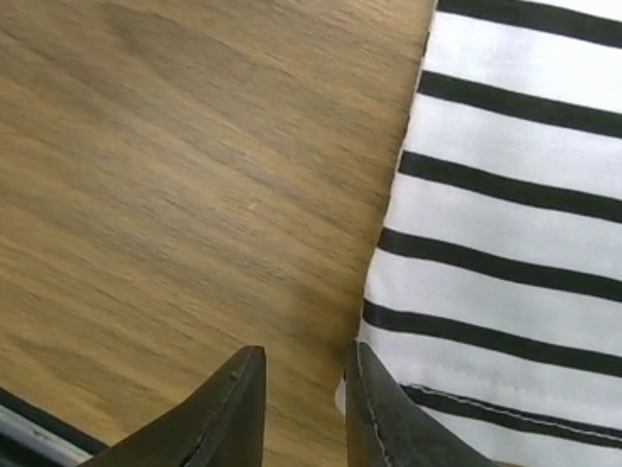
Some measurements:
To center on the striped cloth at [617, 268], the arm must translate right.
Along where the gripper points, the separation between its tips and the striped cloth is 0.02 m.
